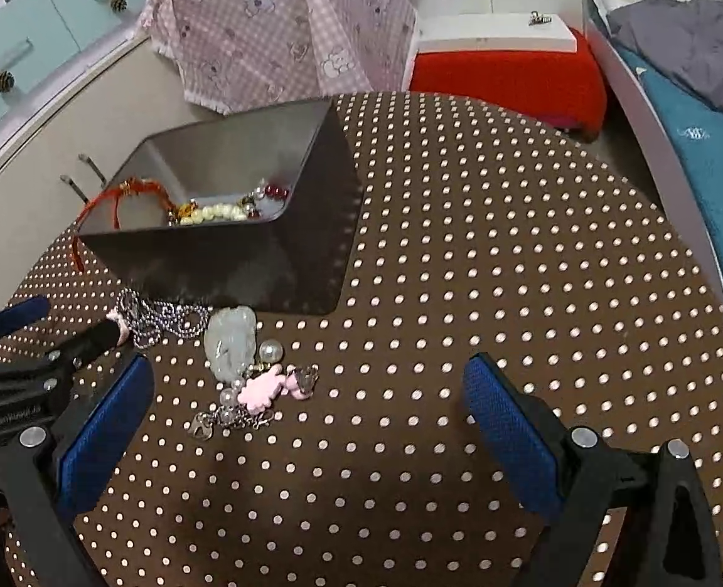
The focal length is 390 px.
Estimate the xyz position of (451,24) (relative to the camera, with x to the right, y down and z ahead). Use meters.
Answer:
(0.361, -0.940, 1.118)

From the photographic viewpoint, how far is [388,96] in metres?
0.29

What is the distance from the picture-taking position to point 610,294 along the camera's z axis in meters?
0.16

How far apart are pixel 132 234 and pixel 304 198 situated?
8.8cm

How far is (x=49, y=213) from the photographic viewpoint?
60.2 centimetres

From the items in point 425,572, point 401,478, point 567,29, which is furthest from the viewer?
point 567,29

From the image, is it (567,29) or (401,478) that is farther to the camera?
(567,29)

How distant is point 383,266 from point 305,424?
88 mm

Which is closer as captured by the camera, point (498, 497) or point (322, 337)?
point (498, 497)

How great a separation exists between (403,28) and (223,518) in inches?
51.29

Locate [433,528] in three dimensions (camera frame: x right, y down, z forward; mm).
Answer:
(30, 89, 126)

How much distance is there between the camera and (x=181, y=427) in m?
0.17

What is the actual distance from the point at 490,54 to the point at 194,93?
3.022 ft

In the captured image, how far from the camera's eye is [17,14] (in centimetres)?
42.6

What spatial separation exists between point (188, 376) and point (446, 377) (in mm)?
129

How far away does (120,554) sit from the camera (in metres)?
0.13

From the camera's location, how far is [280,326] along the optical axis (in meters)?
0.20

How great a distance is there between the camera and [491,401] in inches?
3.89

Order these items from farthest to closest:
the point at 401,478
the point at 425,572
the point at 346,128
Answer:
the point at 346,128 → the point at 401,478 → the point at 425,572

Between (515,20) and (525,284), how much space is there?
138.0 centimetres

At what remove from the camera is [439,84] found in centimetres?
114.6

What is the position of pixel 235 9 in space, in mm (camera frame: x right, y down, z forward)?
(-282, -678, 709)

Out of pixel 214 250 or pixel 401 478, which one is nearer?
pixel 401 478
